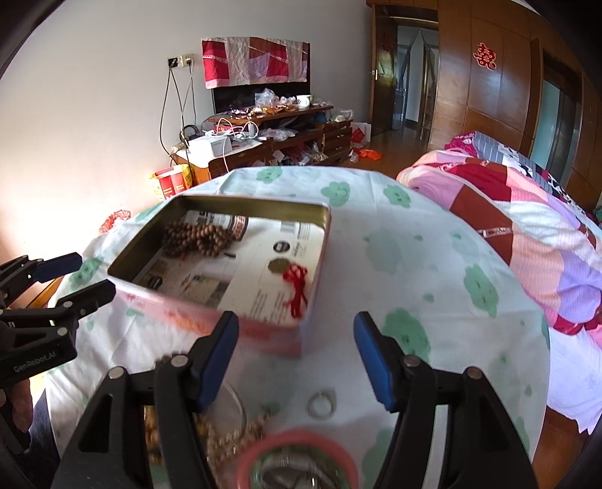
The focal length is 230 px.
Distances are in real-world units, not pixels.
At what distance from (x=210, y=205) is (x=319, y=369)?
0.23 metres

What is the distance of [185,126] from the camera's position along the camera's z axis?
1.19m

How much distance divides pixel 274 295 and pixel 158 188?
50.55 inches

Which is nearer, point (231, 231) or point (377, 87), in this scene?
point (231, 231)

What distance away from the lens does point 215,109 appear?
1.20 metres

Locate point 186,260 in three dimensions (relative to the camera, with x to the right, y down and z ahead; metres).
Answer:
(-0.121, 0.005, 0.240)

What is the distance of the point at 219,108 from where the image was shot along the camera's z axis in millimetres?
1212

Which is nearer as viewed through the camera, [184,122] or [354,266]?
[354,266]

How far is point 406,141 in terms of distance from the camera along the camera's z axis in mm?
2834

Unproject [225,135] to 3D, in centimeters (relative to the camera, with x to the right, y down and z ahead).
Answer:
(-35.6, -62.9, 104.6)

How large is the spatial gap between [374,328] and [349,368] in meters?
0.08

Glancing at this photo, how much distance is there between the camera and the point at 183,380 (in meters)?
0.07

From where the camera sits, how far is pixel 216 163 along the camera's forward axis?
3.426 ft

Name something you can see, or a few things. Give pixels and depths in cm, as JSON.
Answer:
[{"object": "tin", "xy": [210, 316], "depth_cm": 14.5}, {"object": "loose jewelry", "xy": [225, 440], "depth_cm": 11.3}, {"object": "bench", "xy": [432, 263], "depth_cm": 22.3}, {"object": "red-corded charm", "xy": [289, 278], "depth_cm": 21.9}]

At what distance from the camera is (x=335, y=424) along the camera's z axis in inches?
4.90

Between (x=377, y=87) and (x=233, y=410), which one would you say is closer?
(x=233, y=410)

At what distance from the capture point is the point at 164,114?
1045 mm

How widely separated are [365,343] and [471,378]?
5.1 centimetres
